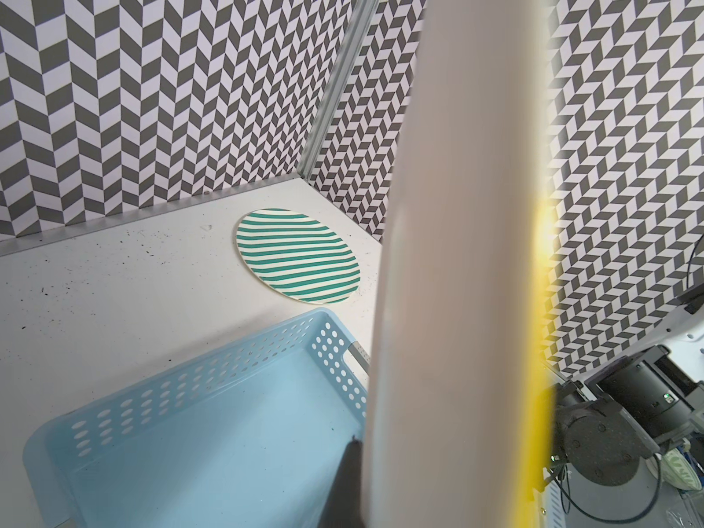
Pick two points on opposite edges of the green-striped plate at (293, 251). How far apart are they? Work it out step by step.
Physical size ≈ 26.9 cm
Opposite edges: (237, 228), (358, 285)
Size in the image = sqrt((358 - 237)^2 + (285 - 228)^2) = 134 px
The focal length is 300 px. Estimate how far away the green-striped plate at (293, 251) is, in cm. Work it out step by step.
Depth = focal length * physical size / size in the image = 300 * 26.9 / 134 = 60.2 cm
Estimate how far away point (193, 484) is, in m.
0.296
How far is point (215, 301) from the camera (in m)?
0.452
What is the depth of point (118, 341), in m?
0.351
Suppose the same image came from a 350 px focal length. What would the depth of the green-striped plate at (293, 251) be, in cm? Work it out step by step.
Depth = focal length * physical size / size in the image = 350 * 26.9 / 134 = 70.3 cm
